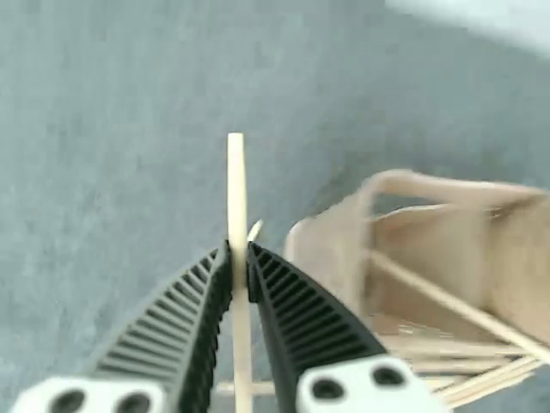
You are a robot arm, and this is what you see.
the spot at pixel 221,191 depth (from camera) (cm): 31.9
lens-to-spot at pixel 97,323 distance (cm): 29.4
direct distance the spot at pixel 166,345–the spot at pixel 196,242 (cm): 22.9
